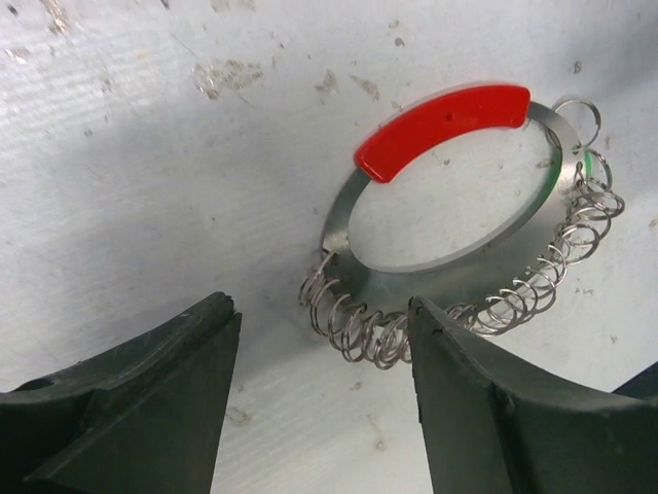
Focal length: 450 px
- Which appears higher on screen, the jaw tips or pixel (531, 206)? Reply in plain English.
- In the photo, pixel (531, 206) appears higher than the jaw tips.
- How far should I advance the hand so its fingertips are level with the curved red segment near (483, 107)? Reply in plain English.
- The along-axis distance from the fingertips to the curved red segment near (483, 107) works out to 7.9cm.
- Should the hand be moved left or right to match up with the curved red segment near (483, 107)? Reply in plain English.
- To bring the tool in line with the curved red segment near (483, 107), nudge it right.
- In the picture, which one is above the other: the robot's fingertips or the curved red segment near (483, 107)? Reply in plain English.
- The curved red segment near (483, 107) appears above the robot's fingertips in the picture.
